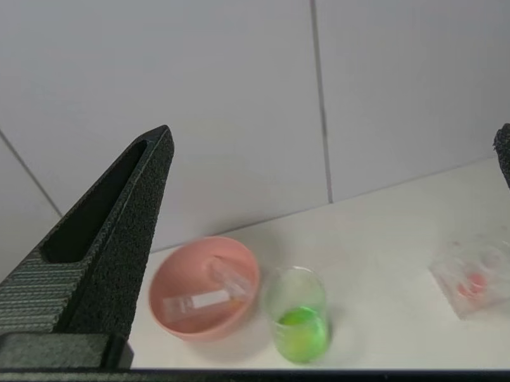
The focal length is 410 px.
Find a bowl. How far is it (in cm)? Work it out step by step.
Position in the image: (171, 277)
Edges: (204, 237), (204, 340)
Apparent size = 340 - 237 = 103 px
Real size ≈ 14.6 cm
Distance = focal length · real size / apparent size = 410 · 14.6 / 103 = 58.1 cm
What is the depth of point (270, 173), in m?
0.642
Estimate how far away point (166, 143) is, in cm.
11.9
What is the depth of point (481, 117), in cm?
69.6
